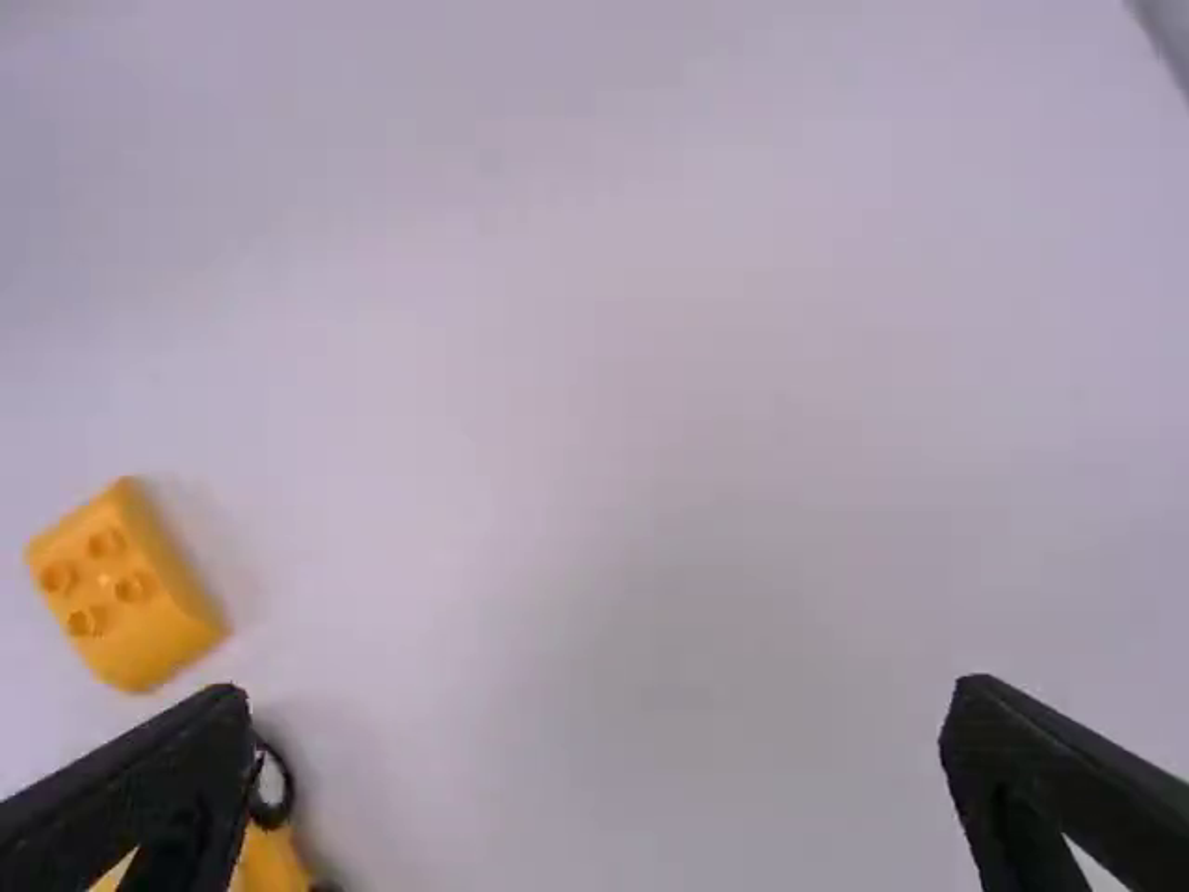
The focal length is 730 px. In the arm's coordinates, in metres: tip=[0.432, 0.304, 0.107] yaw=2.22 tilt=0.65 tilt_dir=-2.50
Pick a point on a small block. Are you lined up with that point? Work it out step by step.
Small block: pixel (129, 586)
Going straight down, the gripper lands at: (600, 650)
Gap right in the image ≈ -0.140 m
Gap up in the image ≈ 0.020 m
Image right, in the arm's axes = (cos(yaw), sin(yaw)) = (cos(2.22), sin(2.22)) = (-0.605, 0.797)
Image up, in the arm's axes = (-sin(yaw), cos(yaw)) = (-0.797, -0.605)
Move = gap right × image right + gap up × image up = -0.140 × (-0.605, 0.797) + 0.020 × (-0.797, -0.605) = (0.069, -0.124) m
New position = tip + move = (0.432, 0.304) + (0.069, -0.124) = (0.501, 0.180) m
Distance to move = √(0.069² + (-0.124)²) = 0.142 m
Lined up (within 0.02 m)? 0.142 ≥ 0.02, so no
